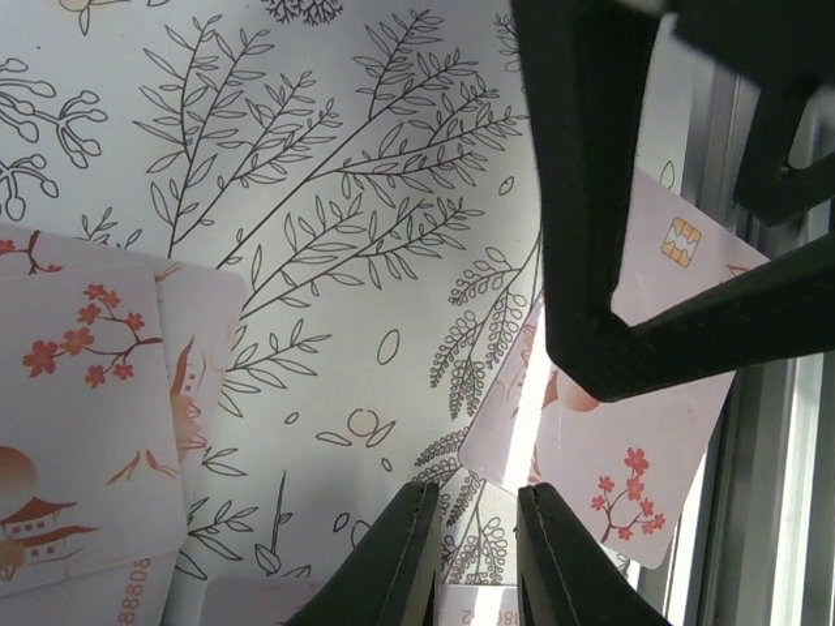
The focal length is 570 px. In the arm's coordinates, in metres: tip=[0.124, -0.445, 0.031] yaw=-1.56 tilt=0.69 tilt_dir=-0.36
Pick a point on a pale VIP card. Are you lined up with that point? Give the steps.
Pale VIP card: at (39, 374)
Where the gripper would land if lowered vertically: (450, 499)
Offset right in the picture: about -0.077 m
Offset up in the picture: about 0.025 m
Picture right, in the arm's axes = (cos(yaw), sin(yaw)) = (cos(-1.56), sin(-1.56)) = (0.011, -1.000)
Picture up, in the arm's axes = (-sin(yaw), cos(yaw)) = (1.000, 0.011)
Move = offset right * picture right + offset up * picture up = -0.077 * (0.011, -1.000) + 0.025 * (1.000, 0.011) = (0.024, 0.077) m
New position = tip + move = (0.124, -0.445) + (0.024, 0.077) = (0.148, -0.368) m
Distance to move = sqrt(0.024^2 + 0.077^2) = 0.081 m
Lined up (within 0.02 m)? 0.081 >= 0.02, so no
